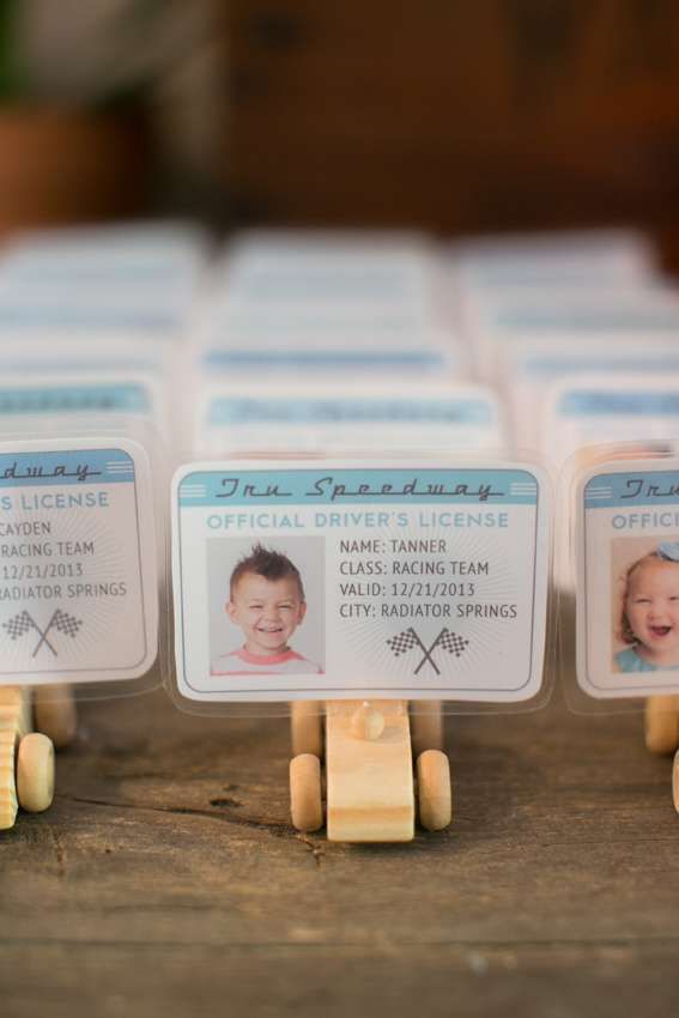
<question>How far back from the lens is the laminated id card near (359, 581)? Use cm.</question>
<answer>I'd say 40.1 cm.</answer>
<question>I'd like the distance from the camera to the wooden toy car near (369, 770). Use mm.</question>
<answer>That's 391 mm.</answer>
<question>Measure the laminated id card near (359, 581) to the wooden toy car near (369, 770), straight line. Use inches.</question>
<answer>Roughly 1.7 in in a straight line.</answer>
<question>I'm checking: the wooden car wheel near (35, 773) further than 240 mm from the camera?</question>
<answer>yes</answer>
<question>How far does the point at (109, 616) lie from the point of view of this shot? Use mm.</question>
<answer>Roughly 405 mm.</answer>
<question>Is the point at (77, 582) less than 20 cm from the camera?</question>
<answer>no</answer>
